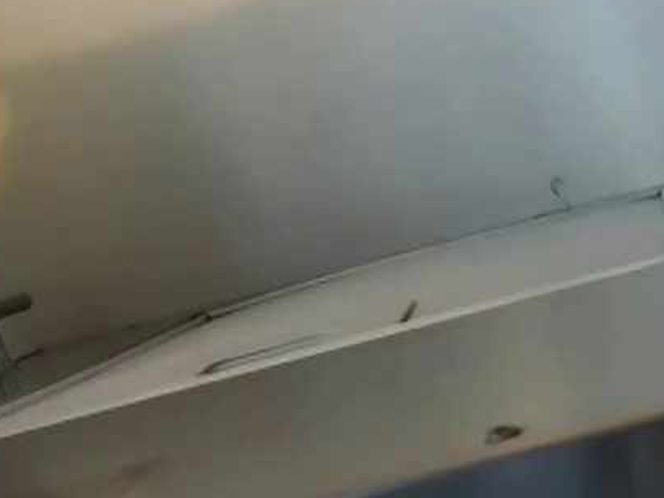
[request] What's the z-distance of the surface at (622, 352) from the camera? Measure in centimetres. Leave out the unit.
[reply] 21.6
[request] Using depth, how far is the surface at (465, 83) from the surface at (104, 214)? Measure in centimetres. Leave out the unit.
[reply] 21.4
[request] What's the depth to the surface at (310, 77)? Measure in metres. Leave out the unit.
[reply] 0.664
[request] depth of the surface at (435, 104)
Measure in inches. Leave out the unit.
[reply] 25.6
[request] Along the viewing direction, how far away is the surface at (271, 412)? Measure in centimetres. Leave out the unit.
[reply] 26.4
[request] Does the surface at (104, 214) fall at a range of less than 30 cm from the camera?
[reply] No
